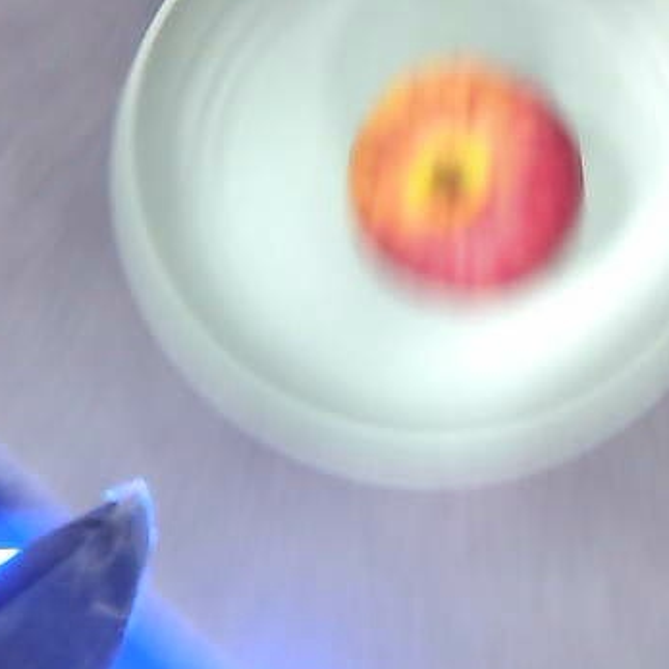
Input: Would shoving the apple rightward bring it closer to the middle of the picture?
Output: No.
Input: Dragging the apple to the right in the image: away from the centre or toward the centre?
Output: Away from the centre.
